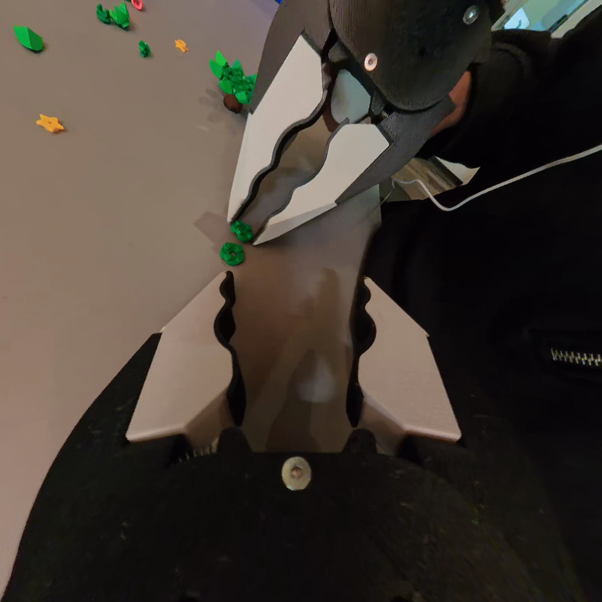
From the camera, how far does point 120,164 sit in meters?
0.149

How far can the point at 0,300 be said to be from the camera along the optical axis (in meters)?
0.102

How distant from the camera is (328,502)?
0.046 meters

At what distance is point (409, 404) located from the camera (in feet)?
0.221

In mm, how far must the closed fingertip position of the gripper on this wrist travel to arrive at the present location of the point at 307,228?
84

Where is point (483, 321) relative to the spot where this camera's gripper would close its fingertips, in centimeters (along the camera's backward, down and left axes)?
(-0.5, 2.7, -11.4)

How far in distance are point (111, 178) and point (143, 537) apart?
0.559ft

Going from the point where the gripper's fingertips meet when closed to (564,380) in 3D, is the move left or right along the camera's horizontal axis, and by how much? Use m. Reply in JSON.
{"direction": "right", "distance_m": 0.127}

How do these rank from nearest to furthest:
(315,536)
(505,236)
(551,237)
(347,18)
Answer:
(315,536), (347,18), (551,237), (505,236)

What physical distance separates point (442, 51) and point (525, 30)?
189mm

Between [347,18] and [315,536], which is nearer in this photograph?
[315,536]

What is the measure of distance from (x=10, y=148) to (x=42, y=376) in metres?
0.113

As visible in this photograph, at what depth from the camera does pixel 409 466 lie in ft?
0.168

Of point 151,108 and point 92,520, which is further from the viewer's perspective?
point 151,108

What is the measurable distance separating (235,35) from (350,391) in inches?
14.45

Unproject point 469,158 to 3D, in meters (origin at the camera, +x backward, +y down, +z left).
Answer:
(-0.256, -0.144, -0.171)

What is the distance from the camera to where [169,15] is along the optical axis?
219 millimetres

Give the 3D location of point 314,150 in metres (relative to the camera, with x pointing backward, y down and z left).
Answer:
(-0.271, -0.161, -0.015)

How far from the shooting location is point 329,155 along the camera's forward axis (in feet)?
0.464

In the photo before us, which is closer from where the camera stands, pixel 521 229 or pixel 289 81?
pixel 289 81

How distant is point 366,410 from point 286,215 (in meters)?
0.125

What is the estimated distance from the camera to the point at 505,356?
144mm

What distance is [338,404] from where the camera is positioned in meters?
0.174

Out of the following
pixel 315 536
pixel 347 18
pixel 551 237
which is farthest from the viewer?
pixel 551 237

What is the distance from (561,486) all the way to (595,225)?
0.126m

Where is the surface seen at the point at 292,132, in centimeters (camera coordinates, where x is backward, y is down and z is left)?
(-14.2, -9.5, 0.5)

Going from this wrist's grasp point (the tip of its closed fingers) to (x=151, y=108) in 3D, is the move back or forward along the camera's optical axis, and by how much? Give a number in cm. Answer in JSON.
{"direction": "forward", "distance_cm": 2.3}
